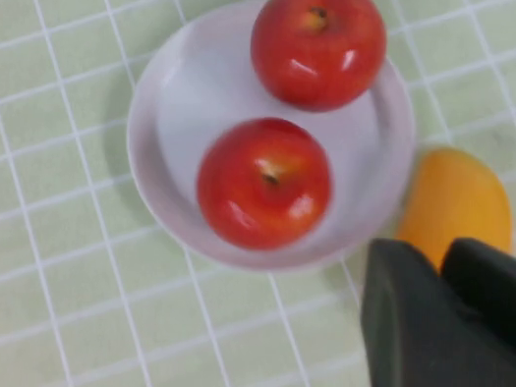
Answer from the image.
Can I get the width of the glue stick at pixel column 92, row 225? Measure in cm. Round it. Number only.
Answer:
not in view
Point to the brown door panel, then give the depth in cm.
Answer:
not in frame
need width of the apple at pixel column 263, row 182
Measure in cm. Round it. Number only.
Answer:
8
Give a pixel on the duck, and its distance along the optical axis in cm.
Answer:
can't see any duck
Do you see a mango anywhere?
Answer:
yes
